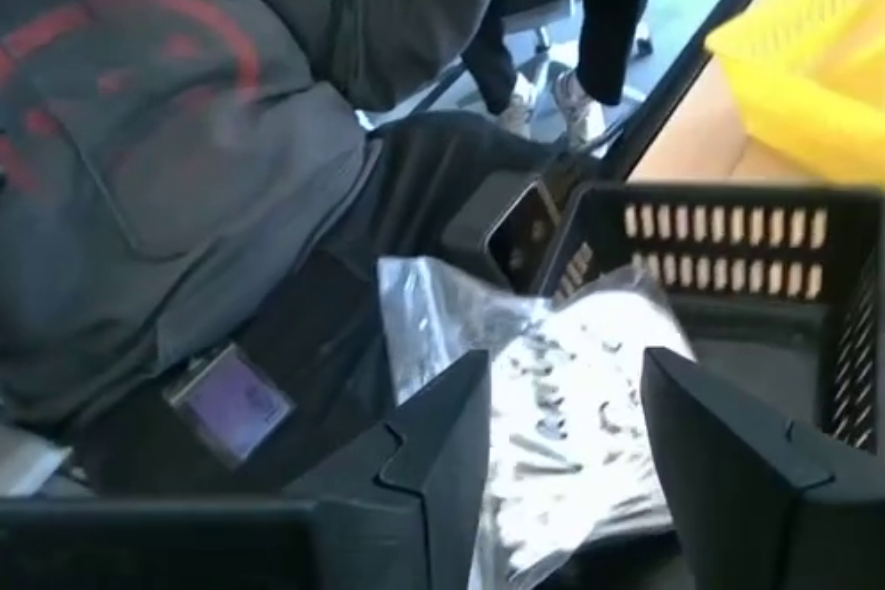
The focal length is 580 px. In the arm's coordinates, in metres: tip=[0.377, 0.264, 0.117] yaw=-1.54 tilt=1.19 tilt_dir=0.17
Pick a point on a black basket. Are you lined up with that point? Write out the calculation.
Black basket: at (777, 287)
Going straight down, the gripper lands at: (643, 520)
Gap right in the image ≈ 0.062 m
Gap up in the image ≈ 0.091 m
Image right, in the arm's axes = (cos(yaw), sin(yaw)) = (cos(-1.54), sin(-1.54)) = (0.031, -1.000)
Image up, in the arm's axes = (-sin(yaw), cos(yaw)) = (1.000, 0.031)
Move = gap right * image right + gap up * image up = 0.062 * (0.031, -1.000) + 0.091 * (1.000, 0.031) = (0.093, -0.059) m
New position = tip + move = (0.377, 0.264) + (0.093, -0.059) = (0.470, 0.205) m
Length of the move = sqrt(0.093^2 + (-0.059)^2) = 0.110 m
Lined up (within 0.02 m)? 0.110 >= 0.02, so no
